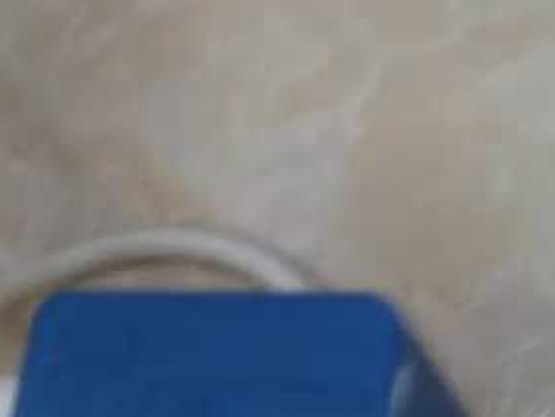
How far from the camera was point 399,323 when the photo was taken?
0.441 feet

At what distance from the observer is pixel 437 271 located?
23.3 cm

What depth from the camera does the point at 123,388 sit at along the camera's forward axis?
0.14 m

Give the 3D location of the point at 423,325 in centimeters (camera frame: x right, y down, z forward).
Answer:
(3.3, 2.7, 22.8)

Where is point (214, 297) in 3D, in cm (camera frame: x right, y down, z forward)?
(-0.9, 1.3, 14.3)

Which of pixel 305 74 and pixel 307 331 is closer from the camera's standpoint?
pixel 307 331

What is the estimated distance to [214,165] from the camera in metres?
0.27

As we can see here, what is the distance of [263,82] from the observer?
0.27 meters

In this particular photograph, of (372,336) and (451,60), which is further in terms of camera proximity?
(451,60)

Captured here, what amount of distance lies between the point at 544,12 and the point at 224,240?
0.335 feet

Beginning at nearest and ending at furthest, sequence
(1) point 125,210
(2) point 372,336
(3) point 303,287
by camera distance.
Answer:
(2) point 372,336
(3) point 303,287
(1) point 125,210

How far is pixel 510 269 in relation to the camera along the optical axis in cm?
22.8

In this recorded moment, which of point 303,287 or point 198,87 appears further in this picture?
point 198,87

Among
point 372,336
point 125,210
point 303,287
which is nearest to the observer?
point 372,336

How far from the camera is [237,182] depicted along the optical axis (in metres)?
0.26

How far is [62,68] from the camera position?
0.30 meters

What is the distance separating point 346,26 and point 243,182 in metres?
0.05

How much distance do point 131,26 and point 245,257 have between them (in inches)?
3.56

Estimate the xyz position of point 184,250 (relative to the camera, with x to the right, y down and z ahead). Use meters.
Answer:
(-0.024, 0.011, 0.256)

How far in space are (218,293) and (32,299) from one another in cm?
13.3

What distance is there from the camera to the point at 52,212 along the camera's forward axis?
275 mm

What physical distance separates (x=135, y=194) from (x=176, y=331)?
0.13 meters

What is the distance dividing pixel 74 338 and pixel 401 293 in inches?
4.09
